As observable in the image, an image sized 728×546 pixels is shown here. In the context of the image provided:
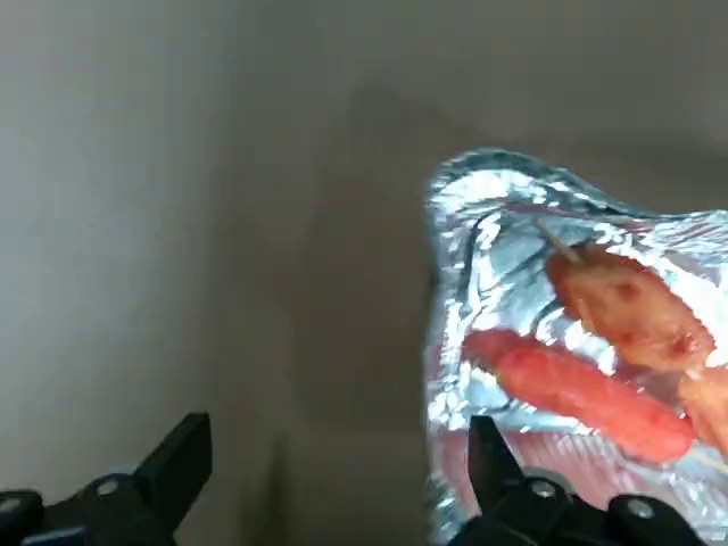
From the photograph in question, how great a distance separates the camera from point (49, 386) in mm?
204

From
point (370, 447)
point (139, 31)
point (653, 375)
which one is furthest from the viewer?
point (370, 447)

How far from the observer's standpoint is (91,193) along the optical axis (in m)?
0.184

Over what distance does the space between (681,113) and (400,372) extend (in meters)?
0.174

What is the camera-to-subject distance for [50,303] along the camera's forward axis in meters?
0.194

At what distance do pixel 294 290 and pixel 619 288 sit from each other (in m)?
0.141

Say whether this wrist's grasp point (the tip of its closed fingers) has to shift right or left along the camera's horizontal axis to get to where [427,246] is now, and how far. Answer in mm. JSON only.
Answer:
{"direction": "right", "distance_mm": 36}

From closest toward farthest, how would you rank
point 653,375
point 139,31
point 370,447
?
point 139,31
point 653,375
point 370,447

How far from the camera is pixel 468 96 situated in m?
0.186

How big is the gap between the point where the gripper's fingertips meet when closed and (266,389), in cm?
7.0

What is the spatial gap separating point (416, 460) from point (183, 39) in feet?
0.726

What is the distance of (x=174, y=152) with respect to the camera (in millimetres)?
182

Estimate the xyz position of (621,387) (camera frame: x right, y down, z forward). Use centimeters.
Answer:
(11.4, 4.8, 19.5)

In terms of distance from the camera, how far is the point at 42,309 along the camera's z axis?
19.5 cm

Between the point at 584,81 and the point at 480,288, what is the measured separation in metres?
0.099

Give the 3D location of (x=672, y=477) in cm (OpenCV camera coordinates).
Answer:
(14.3, 9.2, 20.3)

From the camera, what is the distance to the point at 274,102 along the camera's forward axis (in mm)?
180

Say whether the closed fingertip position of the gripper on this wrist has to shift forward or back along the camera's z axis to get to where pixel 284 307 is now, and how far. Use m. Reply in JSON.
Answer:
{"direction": "forward", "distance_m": 0.047}

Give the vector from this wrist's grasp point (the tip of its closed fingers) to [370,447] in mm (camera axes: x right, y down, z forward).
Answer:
(10, 36, 71)

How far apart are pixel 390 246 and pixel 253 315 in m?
0.071

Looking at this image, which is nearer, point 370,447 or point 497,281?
point 497,281

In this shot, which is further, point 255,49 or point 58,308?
point 58,308

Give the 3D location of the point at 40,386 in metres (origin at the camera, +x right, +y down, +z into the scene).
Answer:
(-0.152, 0.050, 0.204)

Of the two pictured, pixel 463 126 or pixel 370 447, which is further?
pixel 370 447

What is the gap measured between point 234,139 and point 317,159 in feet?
0.115

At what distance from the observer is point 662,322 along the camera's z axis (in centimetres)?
18.6

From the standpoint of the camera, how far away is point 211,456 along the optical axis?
0.142 m
